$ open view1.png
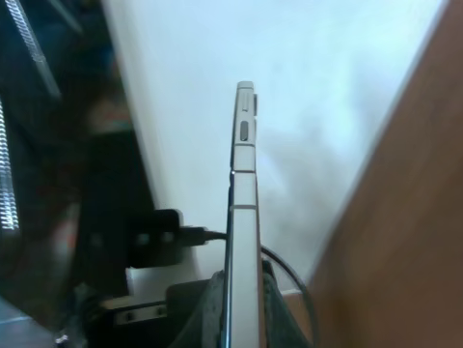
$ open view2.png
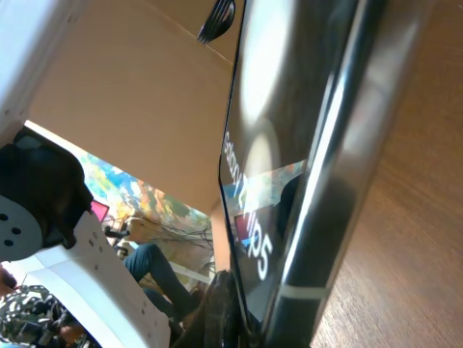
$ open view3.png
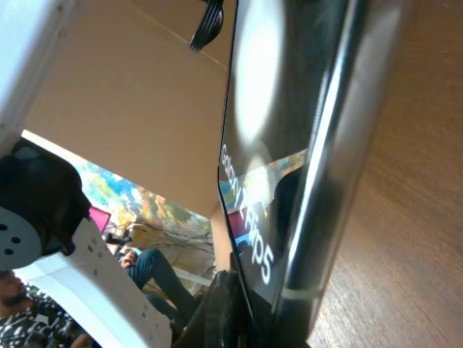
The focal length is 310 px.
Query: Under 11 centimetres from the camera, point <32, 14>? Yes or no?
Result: no
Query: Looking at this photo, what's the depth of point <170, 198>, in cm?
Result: about 93.7 centimetres
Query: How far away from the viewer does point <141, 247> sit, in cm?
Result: about 260.2 centimetres
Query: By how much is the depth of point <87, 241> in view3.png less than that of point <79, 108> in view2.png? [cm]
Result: 50.3 centimetres
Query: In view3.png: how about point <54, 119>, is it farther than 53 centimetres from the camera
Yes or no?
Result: yes
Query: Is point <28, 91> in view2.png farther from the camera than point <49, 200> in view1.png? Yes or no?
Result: no
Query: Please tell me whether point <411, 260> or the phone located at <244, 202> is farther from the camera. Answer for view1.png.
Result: point <411, 260>
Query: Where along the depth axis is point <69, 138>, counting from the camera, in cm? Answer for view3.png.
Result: about 84.1 centimetres
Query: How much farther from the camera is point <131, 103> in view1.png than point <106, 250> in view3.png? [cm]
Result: 8.1 centimetres
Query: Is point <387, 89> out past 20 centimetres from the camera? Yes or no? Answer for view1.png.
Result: yes
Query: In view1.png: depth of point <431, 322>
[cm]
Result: about 43.3 centimetres
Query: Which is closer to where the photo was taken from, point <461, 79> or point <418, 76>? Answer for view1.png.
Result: point <461, 79>
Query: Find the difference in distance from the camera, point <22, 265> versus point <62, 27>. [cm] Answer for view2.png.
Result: about 4.9 centimetres
